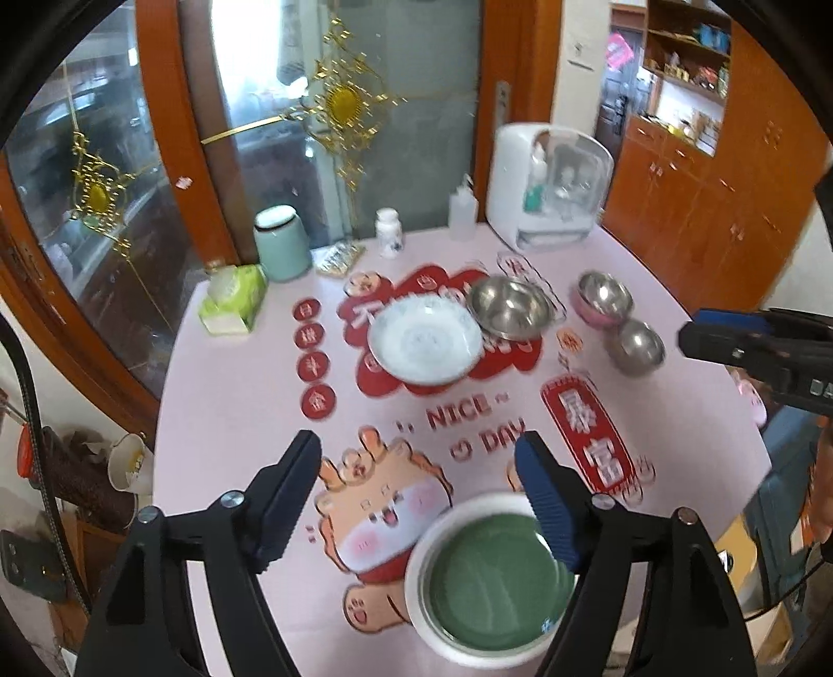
**Judging by the image, how wide do you think the steel bowl near x=510, y=309 is, in millimetres?**
149mm

**How far away from the viewer does the bottle near x=389, y=229 sit, in millimetres?**
616mm

**What depth would a depth sensor at the camera report for the white plate near x=423, y=339, in millimetres?**
522mm

**closest to cam between the tissue box and the white appliance?**
the tissue box

